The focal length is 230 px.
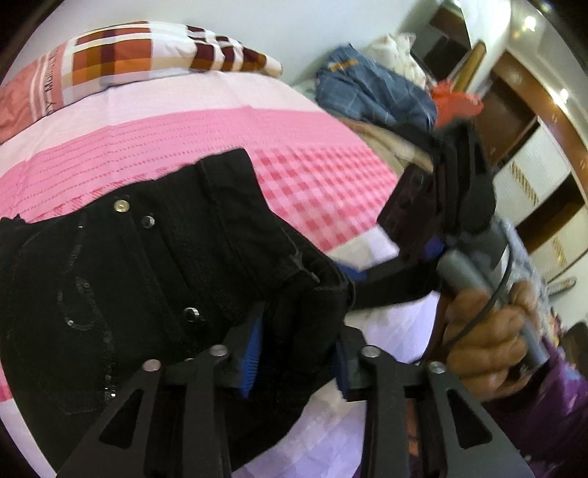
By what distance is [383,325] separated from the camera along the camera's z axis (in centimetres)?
21.5

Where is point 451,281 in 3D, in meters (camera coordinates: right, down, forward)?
(0.105, 0.022, 0.123)

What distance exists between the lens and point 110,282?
10.4 centimetres

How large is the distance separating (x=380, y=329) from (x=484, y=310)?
0.409 feet

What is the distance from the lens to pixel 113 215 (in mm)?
118

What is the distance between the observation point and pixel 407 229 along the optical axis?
0.179m

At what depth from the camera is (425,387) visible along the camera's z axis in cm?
5.7

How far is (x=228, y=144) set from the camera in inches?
10.37

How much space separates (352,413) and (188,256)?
17.7 cm

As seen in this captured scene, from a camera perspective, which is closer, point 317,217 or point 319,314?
point 319,314

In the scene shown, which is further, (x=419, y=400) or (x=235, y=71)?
(x=235, y=71)

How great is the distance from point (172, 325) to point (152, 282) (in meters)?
0.029

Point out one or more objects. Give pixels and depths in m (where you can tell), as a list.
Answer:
- black pants [121,279]: 0.108 m
- checked pillow [147,55]
- pink checked bed [323,184]: 0.295 m

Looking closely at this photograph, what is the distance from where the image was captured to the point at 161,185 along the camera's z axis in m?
0.137

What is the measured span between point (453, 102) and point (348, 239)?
39.71 inches

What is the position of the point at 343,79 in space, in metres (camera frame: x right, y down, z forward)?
(0.169, -0.587, 0.616)

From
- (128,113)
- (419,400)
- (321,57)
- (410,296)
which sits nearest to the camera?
(419,400)

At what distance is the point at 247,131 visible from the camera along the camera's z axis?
11.66 inches
